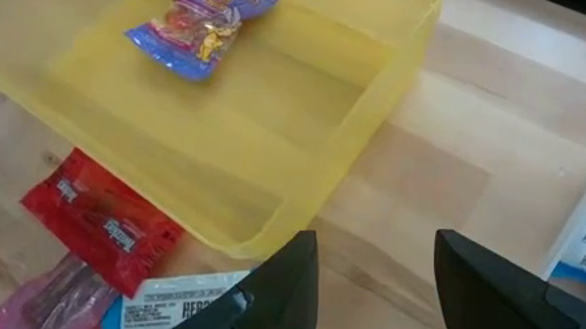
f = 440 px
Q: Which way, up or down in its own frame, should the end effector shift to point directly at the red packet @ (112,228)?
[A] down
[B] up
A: A
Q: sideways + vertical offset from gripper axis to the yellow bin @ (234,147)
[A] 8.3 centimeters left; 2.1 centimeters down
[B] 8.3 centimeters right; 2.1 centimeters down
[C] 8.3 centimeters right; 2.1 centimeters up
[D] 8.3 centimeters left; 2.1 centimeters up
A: A
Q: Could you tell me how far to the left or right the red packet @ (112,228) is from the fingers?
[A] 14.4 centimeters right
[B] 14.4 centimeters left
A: B
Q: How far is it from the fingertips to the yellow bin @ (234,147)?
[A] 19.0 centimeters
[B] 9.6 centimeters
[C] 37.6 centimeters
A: A
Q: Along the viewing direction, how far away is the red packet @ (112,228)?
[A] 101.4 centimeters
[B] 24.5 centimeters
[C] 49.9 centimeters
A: B
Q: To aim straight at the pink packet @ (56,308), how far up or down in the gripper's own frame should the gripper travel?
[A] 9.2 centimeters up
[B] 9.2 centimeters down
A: B
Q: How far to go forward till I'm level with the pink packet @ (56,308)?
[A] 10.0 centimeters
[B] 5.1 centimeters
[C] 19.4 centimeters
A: A
